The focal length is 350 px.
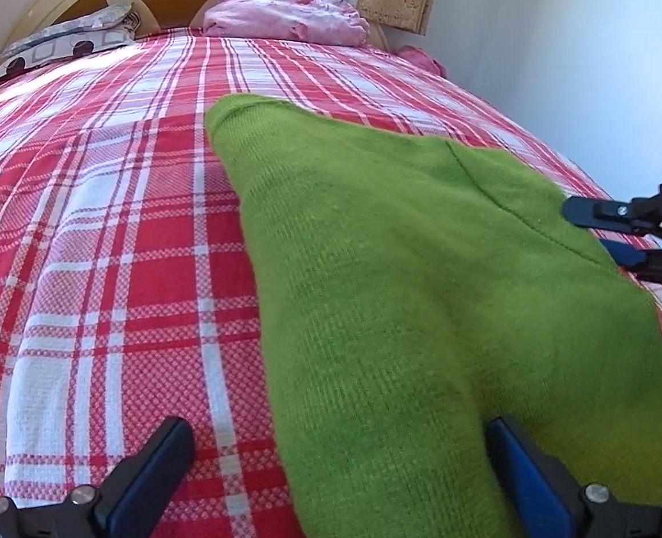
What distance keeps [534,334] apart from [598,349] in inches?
1.53

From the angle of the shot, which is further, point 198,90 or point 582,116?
point 582,116

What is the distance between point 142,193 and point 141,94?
29.0 cm

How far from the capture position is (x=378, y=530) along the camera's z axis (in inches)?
2.66

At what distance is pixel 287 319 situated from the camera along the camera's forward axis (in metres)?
0.109

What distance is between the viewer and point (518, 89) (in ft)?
5.078

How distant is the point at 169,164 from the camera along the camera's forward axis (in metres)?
0.239

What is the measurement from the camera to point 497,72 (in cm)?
165.2

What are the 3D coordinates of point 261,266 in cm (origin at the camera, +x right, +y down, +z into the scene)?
(-2.6, -0.1, 12.9)

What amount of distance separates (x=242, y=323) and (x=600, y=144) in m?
1.704

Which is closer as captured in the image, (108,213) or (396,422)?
(396,422)

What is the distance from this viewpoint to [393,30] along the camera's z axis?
1.504m

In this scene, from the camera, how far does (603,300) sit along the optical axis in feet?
0.460

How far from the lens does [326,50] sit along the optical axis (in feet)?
2.856

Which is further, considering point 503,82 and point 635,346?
point 503,82

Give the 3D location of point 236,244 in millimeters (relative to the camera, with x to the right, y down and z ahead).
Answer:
(-51, -14, 187)

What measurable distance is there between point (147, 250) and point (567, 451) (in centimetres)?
22.2

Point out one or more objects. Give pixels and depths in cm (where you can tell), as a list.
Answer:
- green knitted garment (405, 328): 9.9 cm
- patterned grey-and-white pillow (66, 39)
- crumpled pink cloth (285, 19): 95.7 cm
- red-and-white plaid bedspread (89, 300): 14.2 cm
